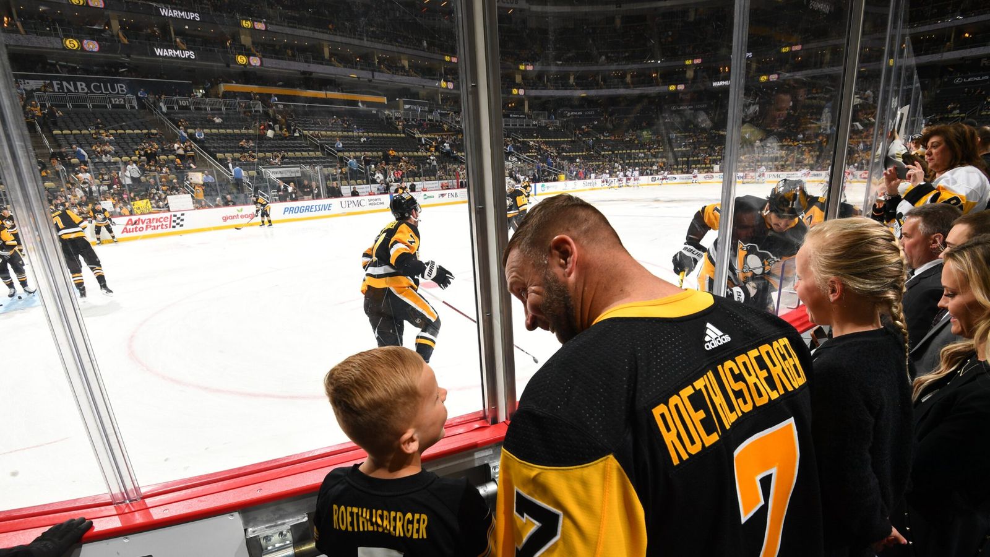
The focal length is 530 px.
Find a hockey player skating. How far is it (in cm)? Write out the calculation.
Location: (401, 281)
Endpoints: (397, 195), (425, 360)
Apparent span = sqrt((425 - 397)^2 + (360 - 195)^2) = 167 px
Physical span ≈ 153.2 cm
Distance = focal length * physical span / apparent span = 530 * 153.2 / 167 = 486.2 cm
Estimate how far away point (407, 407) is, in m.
2.51
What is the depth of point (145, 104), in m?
3.24
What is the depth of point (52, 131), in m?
3.00
